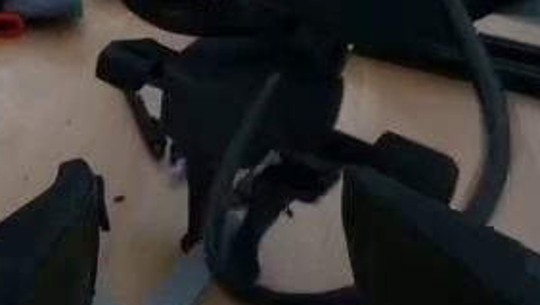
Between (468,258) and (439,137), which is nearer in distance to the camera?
(468,258)

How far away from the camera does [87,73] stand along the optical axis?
460 millimetres

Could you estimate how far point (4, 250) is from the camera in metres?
0.070

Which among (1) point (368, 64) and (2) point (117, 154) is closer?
(2) point (117, 154)

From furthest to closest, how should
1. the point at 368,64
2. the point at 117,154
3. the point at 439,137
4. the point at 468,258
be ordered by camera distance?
the point at 368,64 → the point at 439,137 → the point at 117,154 → the point at 468,258

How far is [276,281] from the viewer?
341mm

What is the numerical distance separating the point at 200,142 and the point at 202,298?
0.303ft

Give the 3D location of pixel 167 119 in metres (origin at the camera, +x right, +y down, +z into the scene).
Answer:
(-0.045, -0.014, 0.272)

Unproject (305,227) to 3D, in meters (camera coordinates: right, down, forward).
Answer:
(0.019, 0.043, 0.380)

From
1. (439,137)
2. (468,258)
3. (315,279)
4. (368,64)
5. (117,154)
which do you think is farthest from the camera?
(368,64)

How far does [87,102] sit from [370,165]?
0.226m

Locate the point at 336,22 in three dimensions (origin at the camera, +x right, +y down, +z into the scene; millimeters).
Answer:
(22, -44, 214)

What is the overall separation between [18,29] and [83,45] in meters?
0.055

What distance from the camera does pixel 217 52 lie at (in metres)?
0.265

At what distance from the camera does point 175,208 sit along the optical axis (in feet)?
1.203

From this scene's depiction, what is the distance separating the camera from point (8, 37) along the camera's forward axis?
1.565 ft

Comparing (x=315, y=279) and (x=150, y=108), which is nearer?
(x=315, y=279)

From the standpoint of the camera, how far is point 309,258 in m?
0.360

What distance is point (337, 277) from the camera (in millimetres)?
355

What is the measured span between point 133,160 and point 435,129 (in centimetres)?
24.0

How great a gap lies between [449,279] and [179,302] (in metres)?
0.242

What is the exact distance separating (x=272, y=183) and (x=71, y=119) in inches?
6.87

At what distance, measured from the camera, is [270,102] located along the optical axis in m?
0.253
